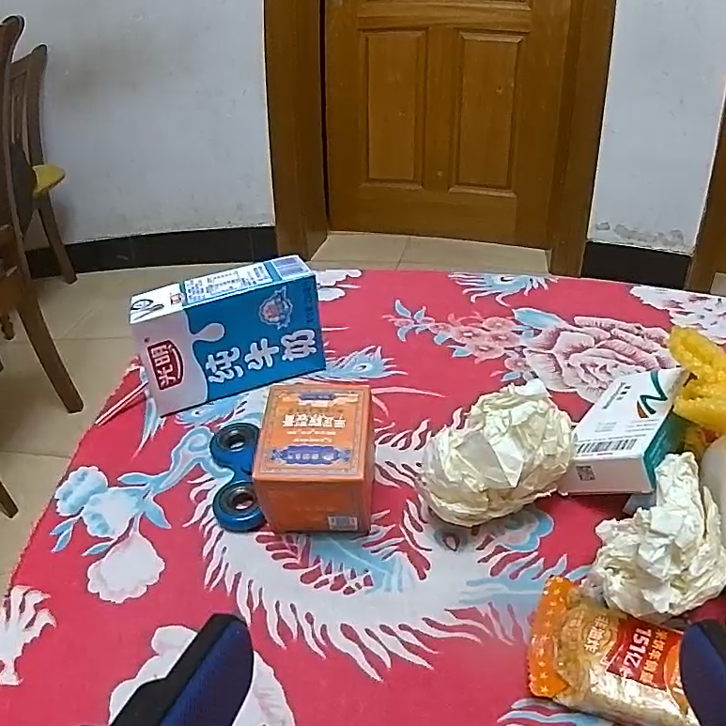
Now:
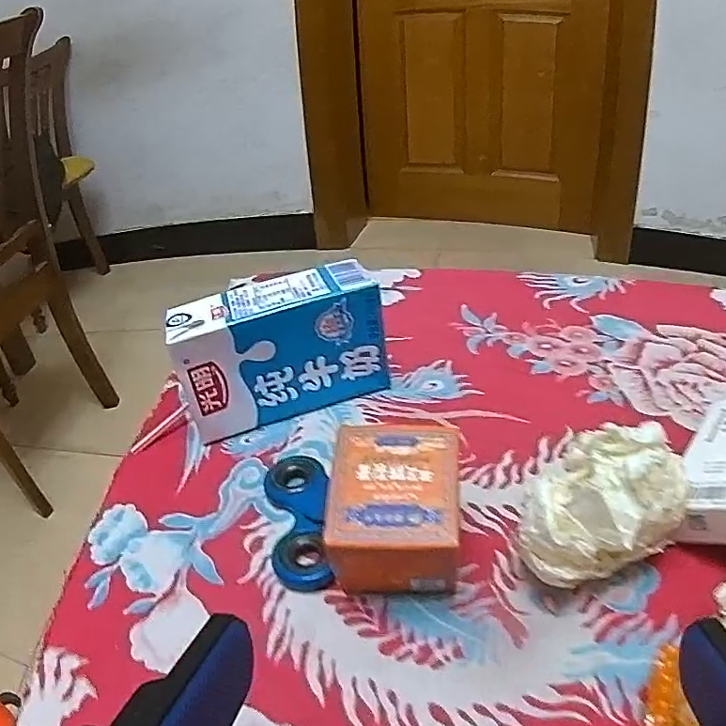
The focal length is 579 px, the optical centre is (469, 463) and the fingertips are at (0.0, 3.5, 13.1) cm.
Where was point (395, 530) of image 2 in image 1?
[311, 466]
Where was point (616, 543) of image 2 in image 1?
[502, 480]
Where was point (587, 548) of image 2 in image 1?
[475, 485]
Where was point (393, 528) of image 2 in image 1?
[310, 465]
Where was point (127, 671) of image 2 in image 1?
[84, 603]
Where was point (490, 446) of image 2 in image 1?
[409, 416]
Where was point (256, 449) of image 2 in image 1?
[205, 419]
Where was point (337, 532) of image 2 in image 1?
[263, 469]
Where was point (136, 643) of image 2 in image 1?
[92, 579]
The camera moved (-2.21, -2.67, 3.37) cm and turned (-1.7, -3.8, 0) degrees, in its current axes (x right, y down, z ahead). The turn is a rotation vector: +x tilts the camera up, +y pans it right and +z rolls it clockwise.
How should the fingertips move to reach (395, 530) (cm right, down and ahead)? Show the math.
Same point in image 1: (311, 466)
Lens distortion: small
Corrected for the turn = (311, 466) rotated by (1.7, 3.8, 0) degrees = (352, 449)
Shift in y = 449 - 530 = -81 px
Pixels from centre = 449 - 463 = -14 px
Depth = (focal length × move down - pixels from centre × move ahead) / shift = (579 × (-2.67) - (-14) × 3.37) / (-81) = (-1545.93 - (-47.18)) / (-81) = -1498.75 / (-81) = 18.5 cm
Right of the camera = (x - centre x) × depth / focal length = (395 - 469) × 18.5 / 579 = -2.4 cm
Down from the camera = (y - centre y) × depth / focal length = (530 - 463) × 18.5 / 579 = 2.1 cm
From the fingertips = (right, down, depth) - fingertips = (-2.4, 2.1, 18.5) - (0.0, 3.5, 13.1) = (-2.4, -1.4, 5.4) cm
If I closed now, would that point be between the fingertips? no
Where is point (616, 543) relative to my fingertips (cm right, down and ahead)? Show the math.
Same point in image 1: (502, 480)
Lens distortion: small
Corrected for the turn = (502, 480) rotated by (1.7, 3.8, 0) degrees = (541, 463)
Shift in y = 463 - 543 = -80 px
Pixels from centre = 463 - 463 = 0 px
Depth = (focal length × move down - pixels from centre × move ahead) / shift = (579 × (-2.67) - 0 × 3.37) / (-80) = (-1545.93 - 0) / (-80) = -1545.93 / (-80) = 19.3 cm
Right of the camera ≈ 5.1 cm
Down from the camera ≈ 2.8 cm
From the fingertips = (right, down, depth) - fingertips = (5.1, 2.8, 19.3) - (0.0, 3.5, 13.1) = (5.1, -0.7, 6.2) cm
If I closed now, would that point be between the fingertips? no
